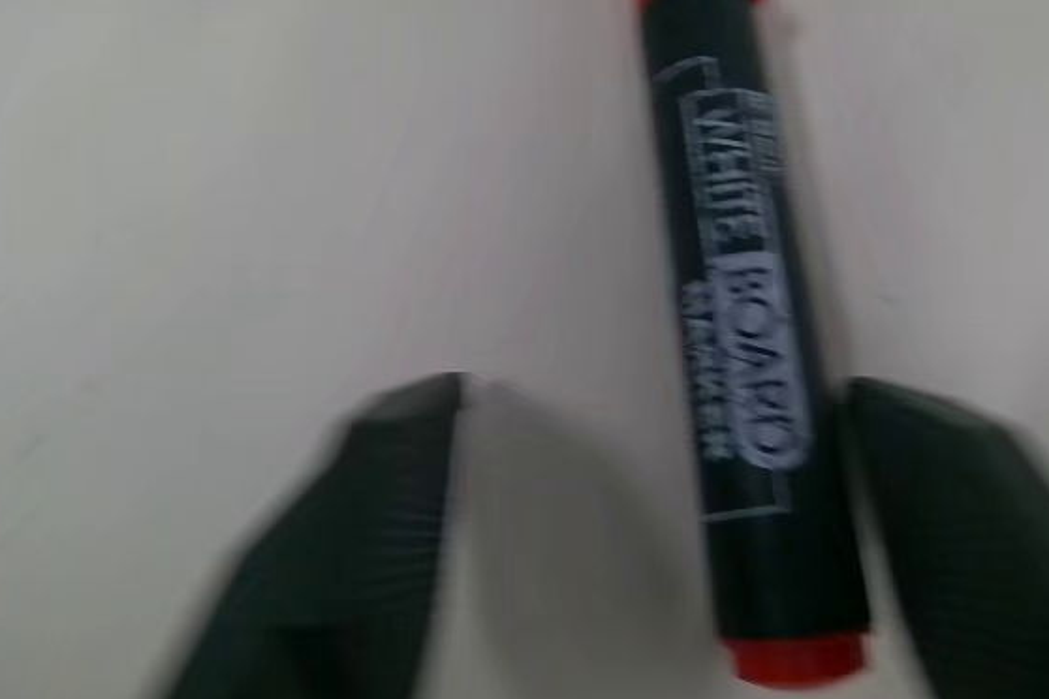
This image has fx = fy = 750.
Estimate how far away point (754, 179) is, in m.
0.096
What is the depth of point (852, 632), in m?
0.084
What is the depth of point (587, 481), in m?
0.100
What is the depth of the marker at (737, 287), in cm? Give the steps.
Real size ~ 1.7 cm
Endpoints: (676, 295), (806, 279)
Size in the image = sqrt((806 - 676)**2 + (295 - 279)**2) = 131 px
Distance from the camera = focal length * real size / size in the image = 750 * 1.7 / 131 = 9.7 cm
